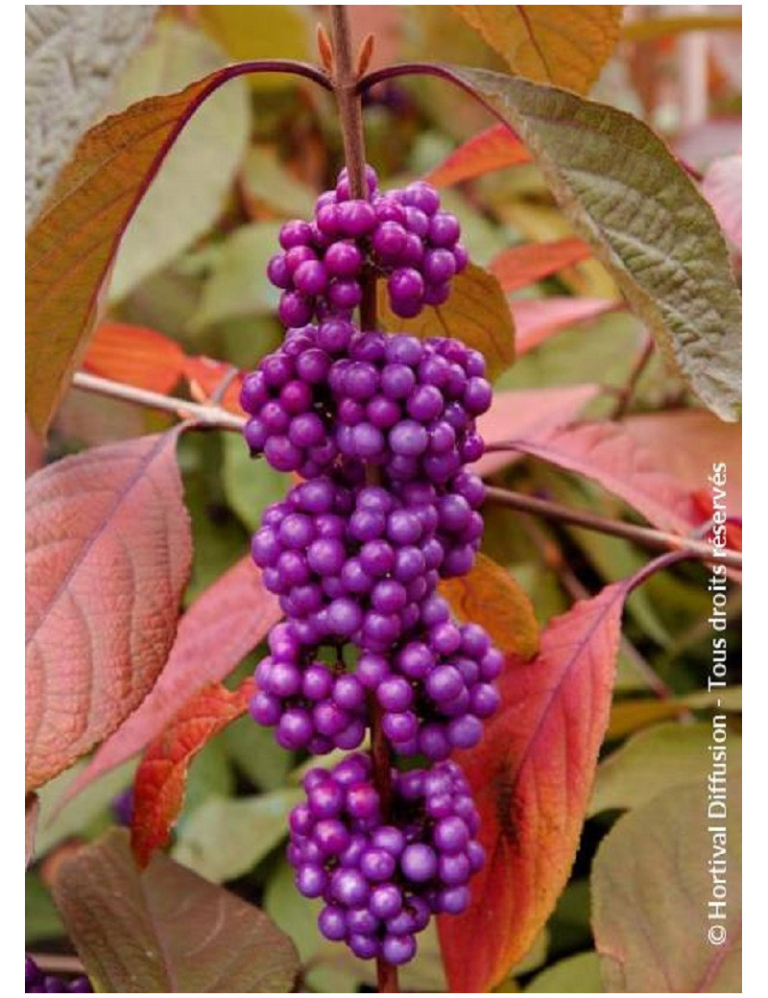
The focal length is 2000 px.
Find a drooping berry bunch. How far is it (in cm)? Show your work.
Pixel: (372, 567)
Edges: (372, 178), (391, 962)
Apparent size = sqrt((391 - 372)^2 + (962 - 178)^2) = 784 px
Real size: about 9.0 cm
Depth = focal length * real size / apparent size = 2000 * 9.0 / 784 = 23.0 cm
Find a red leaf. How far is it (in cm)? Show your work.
Pixel: (534, 791)
Edges: (473, 991), (609, 587)
Apparent size = sqrt((609 - 473)^2 + (991 - 587)^2) = 426 px
Real size: about 5.5 cm
Depth = focal length * real size / apparent size = 2000 * 5.5 / 426 = 25.8 cm
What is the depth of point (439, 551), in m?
0.230
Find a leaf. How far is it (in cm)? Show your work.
Pixel: (101, 591)
Edges: (38, 785), (131, 441)
Apparent size = sqrt((131 - 38)^2 + (785 - 441)^2) = 356 px
Real size: about 4.4 cm
Depth = focal length * real size / apparent size = 2000 * 4.4 / 356 = 24.7 cm
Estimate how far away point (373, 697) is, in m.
0.234
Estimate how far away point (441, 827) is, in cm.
23.4
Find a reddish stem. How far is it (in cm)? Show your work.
Pixel: (366, 313)
Edges: (338, 5), (394, 990)
Apparent size = sqrt((394 - 338)^2 + (990 - 5)^2) = 987 px
Real size: about 11.3 cm
Depth = focal length * real size / apparent size = 2000 * 11.3 / 987 = 22.9 cm
